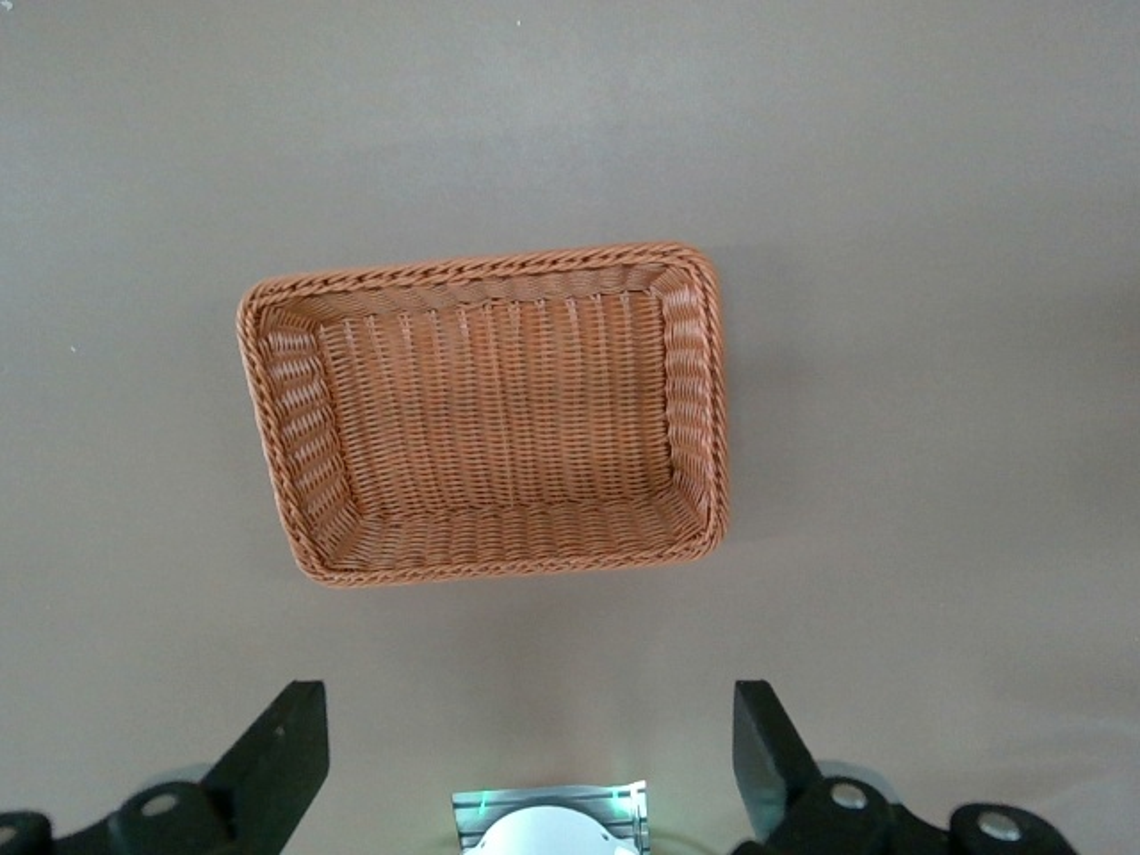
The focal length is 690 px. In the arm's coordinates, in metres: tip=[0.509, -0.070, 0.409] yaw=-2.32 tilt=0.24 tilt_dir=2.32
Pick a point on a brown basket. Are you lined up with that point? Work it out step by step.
Brown basket: pixel (508, 414)
Going straight down, the gripper lands at: (569, 351)
Error right in the picture ~ -0.051 m
Error up in the picture ~ -0.051 m
Picture right, in the arm's axes = (cos(yaw), sin(yaw)) = (cos(-2.32), sin(-2.32)) = (-0.681, -0.732)
Picture up, in the arm's axes = (-sin(yaw), cos(yaw)) = (0.732, -0.681)
Move = error right * picture right + error up * picture up = -0.051 * (-0.681, -0.732) + (-0.051) * (0.732, -0.681) = (-0.003, 0.072) m
New position = tip + move = (0.509, -0.070) + (-0.003, 0.072) = (0.506, 0.002) m
Length of the move = sqrt((-0.003)**2 + 0.072**2) = 0.072 m
Lined up (within 0.02 m)? 0.072 >= 0.02, so no
